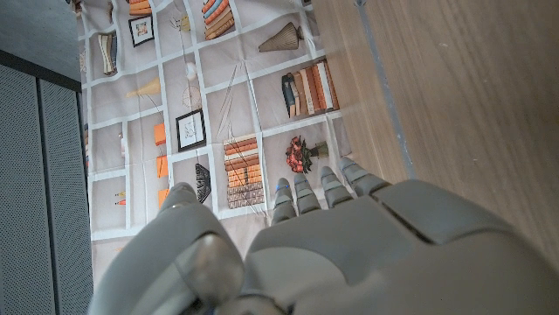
1. Please report the distance between the lens and the spot at 51,87. In cm, please. Reply in plain English.
Approximately 121.3 cm.
2. Please report the distance between the lens and the spot at 365,17. In cm, please. Reply in plain English.
Approximately 25.8 cm.
3. Please report the distance between the lens and the spot at 478,102. In cm, please. Reply in plain English.
Approximately 13.1 cm.
4. Please report the distance between the lens and the spot at 50,85. In cm, please. Reply in plain English.
Approximately 121.3 cm.
